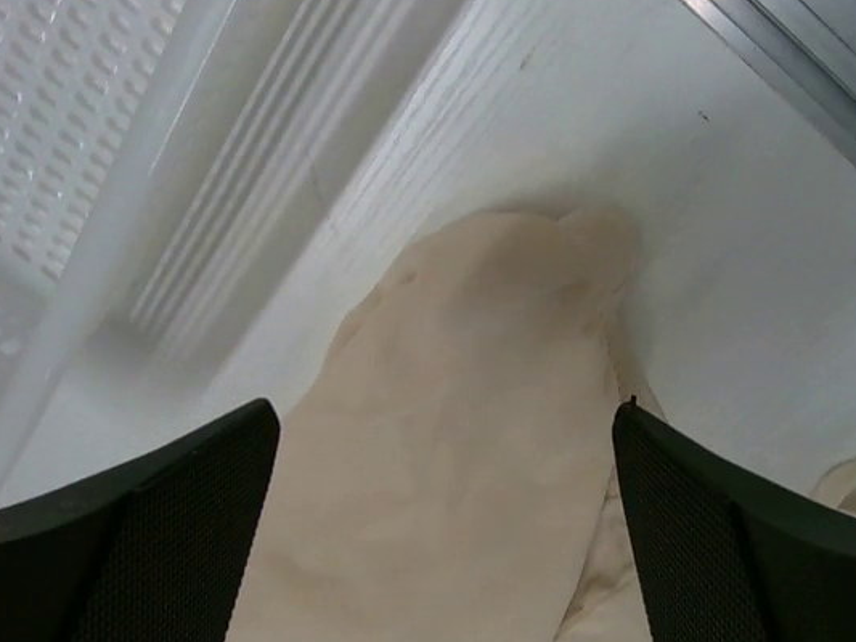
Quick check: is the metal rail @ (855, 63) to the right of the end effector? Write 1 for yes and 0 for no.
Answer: 1
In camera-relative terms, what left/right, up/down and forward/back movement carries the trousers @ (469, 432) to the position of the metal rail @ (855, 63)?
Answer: Right 13.5 centimeters, up 14.0 centimeters, back 8.2 centimeters
